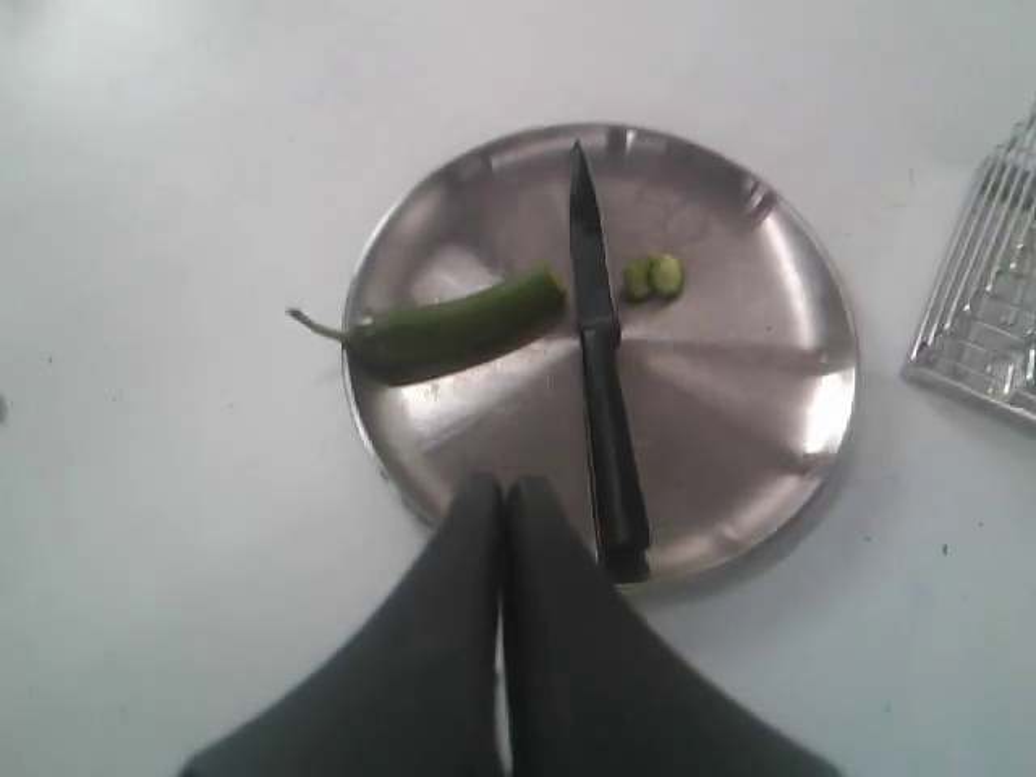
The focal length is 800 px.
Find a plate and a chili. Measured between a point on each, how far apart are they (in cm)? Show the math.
Plate: at (777, 470), depth ≈ 38.4 cm
Chili: at (454, 324), depth ≈ 42.0 cm
Difference across the image ≈ 17.3 cm
Depth difference = 42.0 - 38.4 = 3.6 cm
Total distance = sqrt(difference across the image^2 + depth difference^2) = sqrt(17.3^2 + 3.6^2) = 17.7 cm
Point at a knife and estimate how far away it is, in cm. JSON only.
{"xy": [599, 389], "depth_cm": 39.4}
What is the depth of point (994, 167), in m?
0.476
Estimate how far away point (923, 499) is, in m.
0.382
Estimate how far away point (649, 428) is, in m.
0.398
